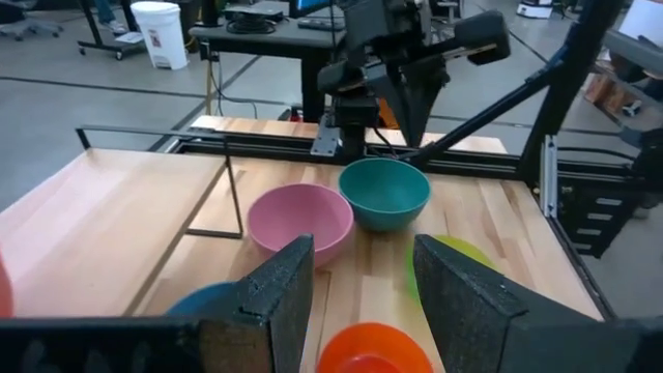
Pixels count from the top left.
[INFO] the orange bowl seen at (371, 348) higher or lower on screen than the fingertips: lower
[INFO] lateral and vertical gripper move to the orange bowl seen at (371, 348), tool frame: 3 centimeters to the right, then 25 centimeters down
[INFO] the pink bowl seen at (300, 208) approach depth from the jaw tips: 39 centimeters
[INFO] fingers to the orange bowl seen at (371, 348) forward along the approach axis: 20 centimeters
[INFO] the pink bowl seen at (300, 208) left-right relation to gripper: left
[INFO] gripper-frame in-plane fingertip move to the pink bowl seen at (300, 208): 6 centimeters to the left, then 15 centimeters down
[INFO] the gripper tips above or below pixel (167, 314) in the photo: above
